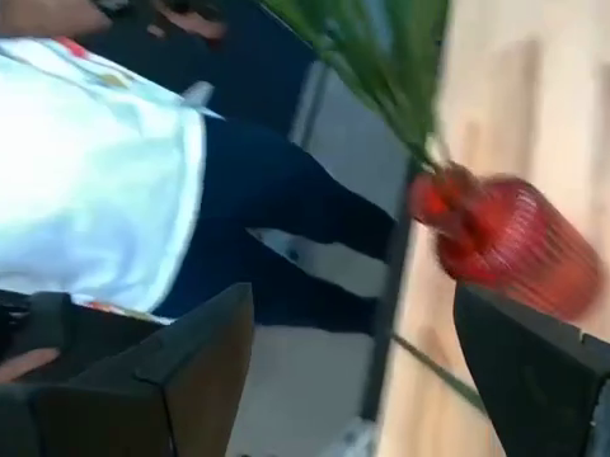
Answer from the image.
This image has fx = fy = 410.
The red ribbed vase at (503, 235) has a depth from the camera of 17.7 cm.
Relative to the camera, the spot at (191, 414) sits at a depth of 6.7 cm.
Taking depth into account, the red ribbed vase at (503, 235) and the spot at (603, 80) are 18.7 cm apart.
